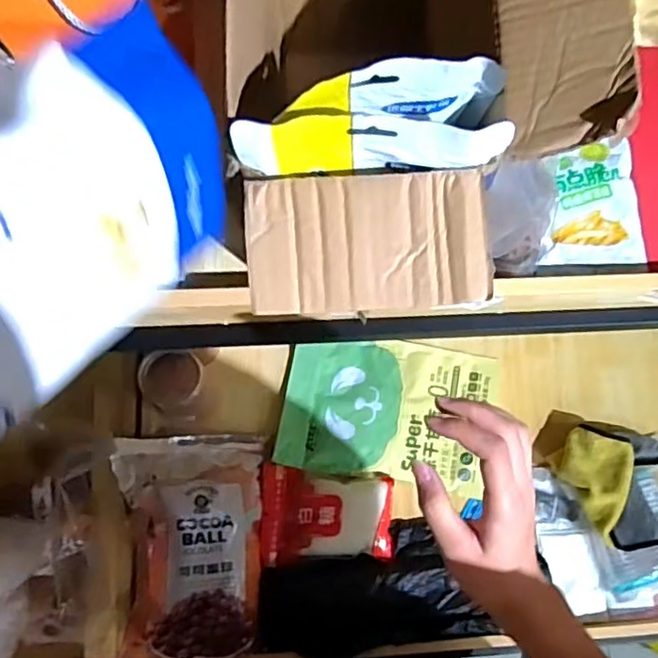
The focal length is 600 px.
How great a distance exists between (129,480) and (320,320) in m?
0.422

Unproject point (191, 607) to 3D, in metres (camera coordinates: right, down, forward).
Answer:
(-0.179, 0.365, 0.764)

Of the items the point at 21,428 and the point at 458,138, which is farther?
the point at 21,428

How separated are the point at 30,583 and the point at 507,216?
0.738m

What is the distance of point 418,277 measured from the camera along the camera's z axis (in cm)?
37.2

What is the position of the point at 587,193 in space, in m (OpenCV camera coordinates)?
(0.254, -0.130, 0.586)

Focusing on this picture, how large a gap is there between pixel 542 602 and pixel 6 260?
339mm

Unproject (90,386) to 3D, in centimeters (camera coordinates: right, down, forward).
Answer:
(-34.9, 9.2, 93.8)

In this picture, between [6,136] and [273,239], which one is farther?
[273,239]

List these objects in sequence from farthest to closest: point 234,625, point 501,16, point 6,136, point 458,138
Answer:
point 234,625 → point 501,16 → point 458,138 → point 6,136

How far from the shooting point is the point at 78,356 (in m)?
0.282

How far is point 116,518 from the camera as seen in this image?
0.838 metres

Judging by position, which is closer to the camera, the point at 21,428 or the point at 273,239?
the point at 273,239

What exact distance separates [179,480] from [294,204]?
0.571m

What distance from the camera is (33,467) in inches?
35.09

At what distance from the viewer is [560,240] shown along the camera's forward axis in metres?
0.581

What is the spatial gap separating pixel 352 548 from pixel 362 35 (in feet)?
2.073

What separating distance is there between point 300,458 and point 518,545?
57.6cm

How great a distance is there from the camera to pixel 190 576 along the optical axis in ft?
2.539

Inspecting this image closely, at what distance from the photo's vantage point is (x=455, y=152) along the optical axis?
364 millimetres

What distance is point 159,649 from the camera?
2.419 ft

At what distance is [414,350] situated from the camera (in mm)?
960

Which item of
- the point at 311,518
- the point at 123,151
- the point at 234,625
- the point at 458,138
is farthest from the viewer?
the point at 311,518
